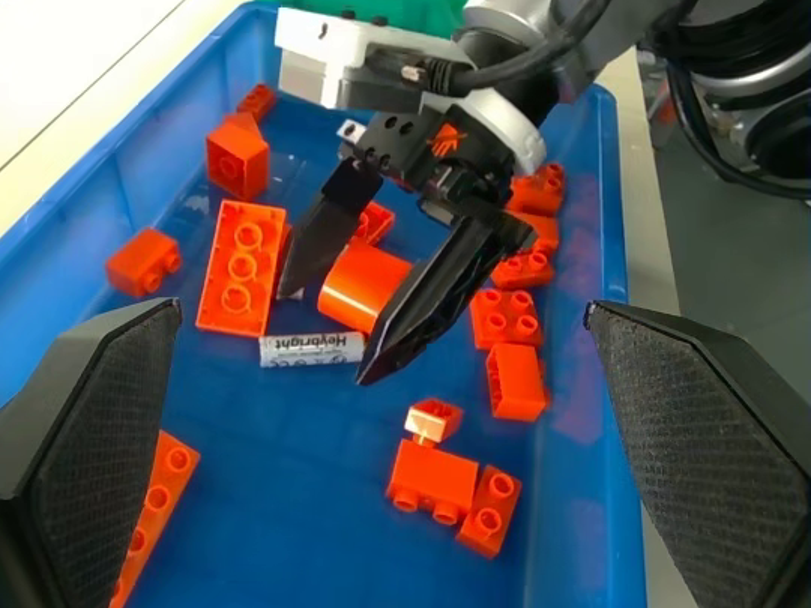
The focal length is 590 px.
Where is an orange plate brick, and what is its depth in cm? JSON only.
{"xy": [242, 267], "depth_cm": 26.4}
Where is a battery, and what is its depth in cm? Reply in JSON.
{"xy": [335, 347], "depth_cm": 25.6}
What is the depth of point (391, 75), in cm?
18.7
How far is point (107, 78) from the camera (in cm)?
39.7
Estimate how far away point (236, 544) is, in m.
0.211
